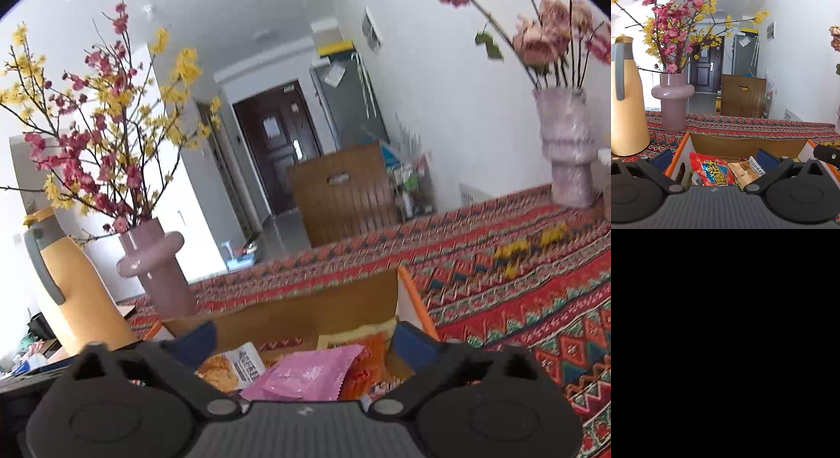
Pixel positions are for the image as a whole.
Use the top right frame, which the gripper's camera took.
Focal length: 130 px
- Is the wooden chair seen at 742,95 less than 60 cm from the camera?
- no
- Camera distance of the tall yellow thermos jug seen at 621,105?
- ~22.9 cm
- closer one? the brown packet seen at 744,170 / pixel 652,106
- the brown packet seen at 744,170
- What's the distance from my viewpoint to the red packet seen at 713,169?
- ~19.2 cm
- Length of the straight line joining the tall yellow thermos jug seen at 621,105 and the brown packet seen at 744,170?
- ~29.3 cm
